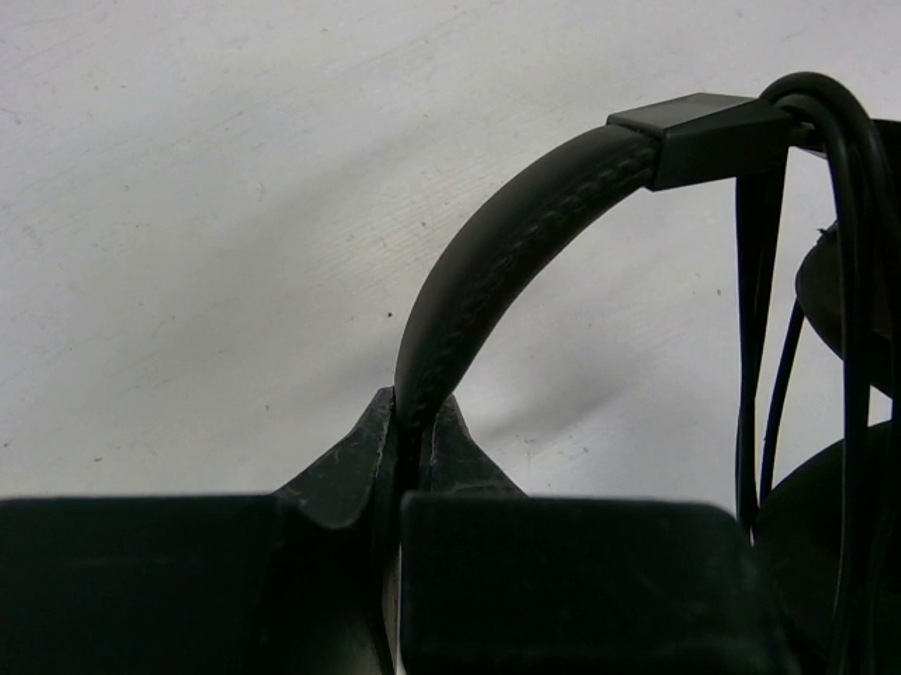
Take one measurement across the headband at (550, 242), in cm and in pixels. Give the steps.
Real size ≈ 8.3 cm
Edges: (399, 353), (747, 99)
Size in the image = √((747 - 399)² + (353 - 99)²) = 431 px
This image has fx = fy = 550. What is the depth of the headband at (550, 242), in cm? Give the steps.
Depth = focal length · real size / size in the image = 550 · 8.3 / 431 = 10.6 cm
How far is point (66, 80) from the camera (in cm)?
28.3
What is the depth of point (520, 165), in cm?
30.6
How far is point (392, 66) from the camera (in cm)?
29.7
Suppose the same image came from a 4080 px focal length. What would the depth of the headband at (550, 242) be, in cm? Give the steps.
Depth = focal length · real size / size in the image = 4080 · 8.3 / 431 = 78.6 cm
